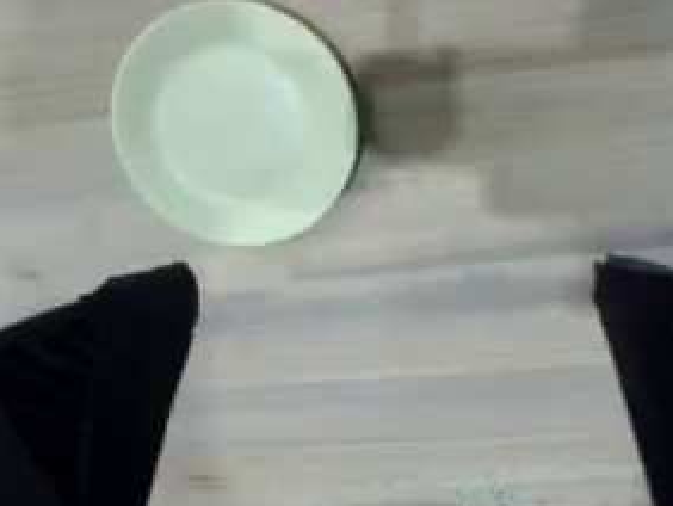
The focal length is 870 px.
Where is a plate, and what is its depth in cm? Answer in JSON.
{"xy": [232, 115], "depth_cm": 39.7}
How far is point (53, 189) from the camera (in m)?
0.42
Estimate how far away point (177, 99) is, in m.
0.40
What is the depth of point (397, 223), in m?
0.41
